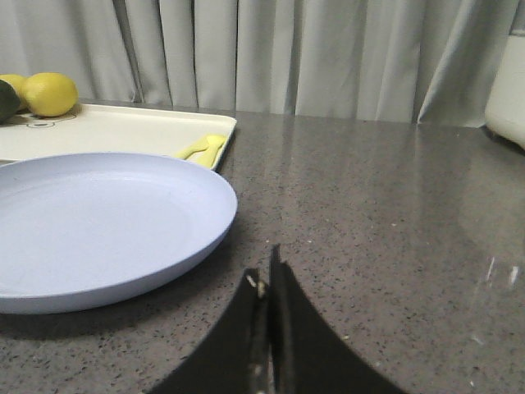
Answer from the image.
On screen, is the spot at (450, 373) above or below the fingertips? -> In the shot, the spot at (450, 373) is below the fingertips.
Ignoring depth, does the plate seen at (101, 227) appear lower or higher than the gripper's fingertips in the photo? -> The plate seen at (101, 227) is higher in the photo.
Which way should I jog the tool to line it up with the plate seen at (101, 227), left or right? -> Should be left.
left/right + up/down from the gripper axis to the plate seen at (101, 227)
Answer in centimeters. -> You'd move 13 centimetres left and 7 centimetres down.
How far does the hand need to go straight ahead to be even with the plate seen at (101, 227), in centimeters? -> Approximately 20 centimetres.
